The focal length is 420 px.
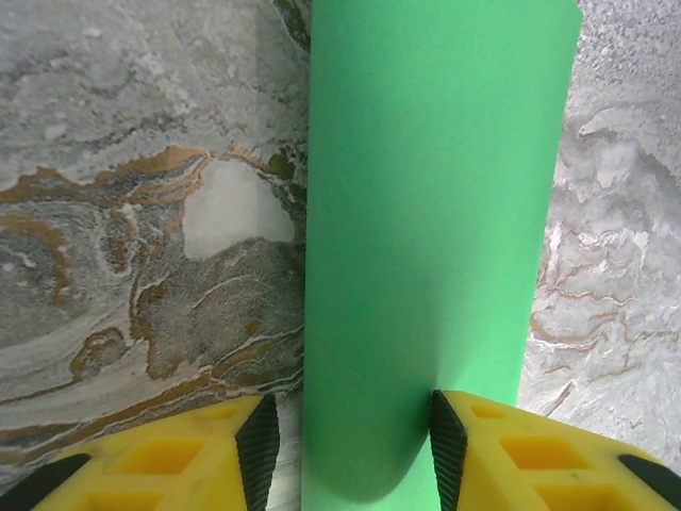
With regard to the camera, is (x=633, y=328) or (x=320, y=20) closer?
(x=320, y=20)

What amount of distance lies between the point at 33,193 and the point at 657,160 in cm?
19.3

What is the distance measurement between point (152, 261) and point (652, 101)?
6.65 inches

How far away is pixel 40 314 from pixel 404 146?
68 mm

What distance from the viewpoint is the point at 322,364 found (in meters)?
0.089

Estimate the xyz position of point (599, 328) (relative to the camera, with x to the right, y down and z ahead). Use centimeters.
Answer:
(10.2, 2.9, 16.7)

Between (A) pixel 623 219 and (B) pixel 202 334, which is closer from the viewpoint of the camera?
(B) pixel 202 334

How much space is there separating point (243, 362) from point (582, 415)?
0.161 metres

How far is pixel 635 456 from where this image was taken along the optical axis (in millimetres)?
61

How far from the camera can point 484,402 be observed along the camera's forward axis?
8.0 centimetres

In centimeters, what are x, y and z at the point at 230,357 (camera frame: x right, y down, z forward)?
(-2.3, 2.1, 8.5)

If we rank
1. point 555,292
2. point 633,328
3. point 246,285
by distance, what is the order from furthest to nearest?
point 633,328
point 555,292
point 246,285

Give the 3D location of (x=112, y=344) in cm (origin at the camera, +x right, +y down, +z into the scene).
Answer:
(-4.1, 1.5, 7.2)

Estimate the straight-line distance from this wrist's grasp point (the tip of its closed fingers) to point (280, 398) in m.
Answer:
0.016

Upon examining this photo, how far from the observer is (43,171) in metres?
0.061

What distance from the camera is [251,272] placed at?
0.271 feet

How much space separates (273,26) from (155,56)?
0.021m

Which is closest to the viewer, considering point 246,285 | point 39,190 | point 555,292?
point 39,190

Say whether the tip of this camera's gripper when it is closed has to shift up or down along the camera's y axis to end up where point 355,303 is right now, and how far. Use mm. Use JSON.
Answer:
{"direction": "up", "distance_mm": 25}

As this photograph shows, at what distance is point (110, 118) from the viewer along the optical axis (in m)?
0.064

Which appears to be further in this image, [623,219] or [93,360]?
[623,219]

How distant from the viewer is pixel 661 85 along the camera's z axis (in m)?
0.145

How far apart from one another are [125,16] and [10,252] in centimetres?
3.9

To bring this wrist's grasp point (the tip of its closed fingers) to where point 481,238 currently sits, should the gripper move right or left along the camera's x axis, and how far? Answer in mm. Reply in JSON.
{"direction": "right", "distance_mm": 30}

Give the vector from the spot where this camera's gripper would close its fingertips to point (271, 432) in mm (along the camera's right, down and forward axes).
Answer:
(-17, 3, -4)

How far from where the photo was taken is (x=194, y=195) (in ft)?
0.241

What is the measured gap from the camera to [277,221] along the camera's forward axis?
3.26 inches
